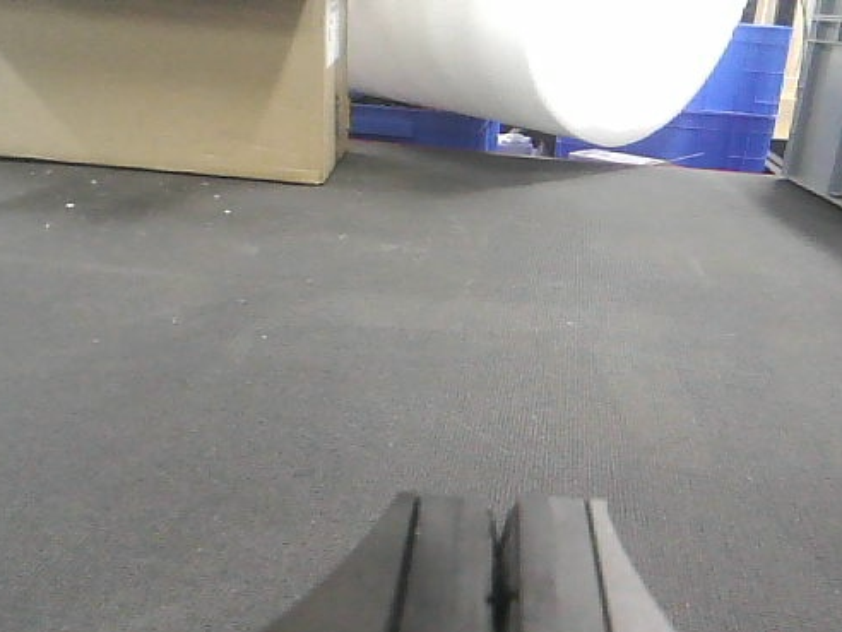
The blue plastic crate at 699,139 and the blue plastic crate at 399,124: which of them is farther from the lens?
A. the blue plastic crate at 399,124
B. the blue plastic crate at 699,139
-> B. the blue plastic crate at 699,139
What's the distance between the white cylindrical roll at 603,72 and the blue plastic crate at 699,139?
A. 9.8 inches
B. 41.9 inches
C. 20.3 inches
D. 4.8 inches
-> C. 20.3 inches
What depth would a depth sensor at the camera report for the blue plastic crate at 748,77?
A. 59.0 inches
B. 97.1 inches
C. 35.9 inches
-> A. 59.0 inches
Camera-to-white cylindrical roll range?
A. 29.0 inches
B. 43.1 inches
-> B. 43.1 inches
